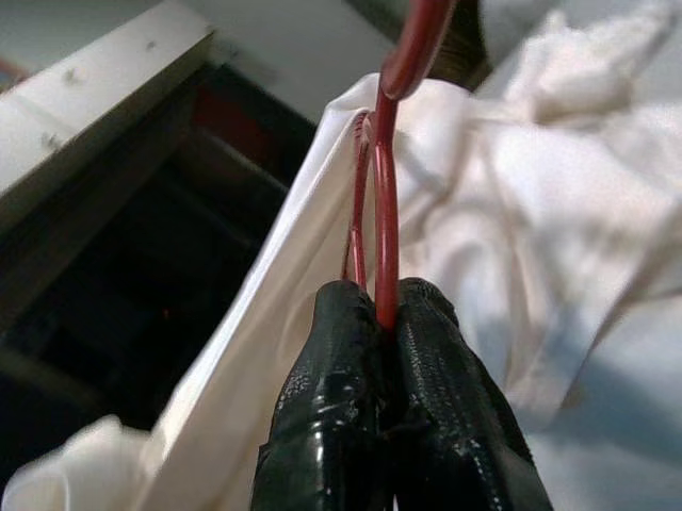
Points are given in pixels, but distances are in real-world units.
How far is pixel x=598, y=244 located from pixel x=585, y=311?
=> About 0.026 meters.
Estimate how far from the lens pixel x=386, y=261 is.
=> Roughly 0.079 meters from the viewpoint.
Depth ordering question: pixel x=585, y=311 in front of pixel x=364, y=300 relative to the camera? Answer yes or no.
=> No
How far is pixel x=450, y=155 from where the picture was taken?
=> Depth: 0.214 meters.
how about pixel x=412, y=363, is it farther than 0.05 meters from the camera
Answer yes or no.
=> Yes
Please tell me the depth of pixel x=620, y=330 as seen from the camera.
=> Around 0.136 meters.
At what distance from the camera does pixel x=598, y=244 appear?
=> 0.153 meters, roughly.
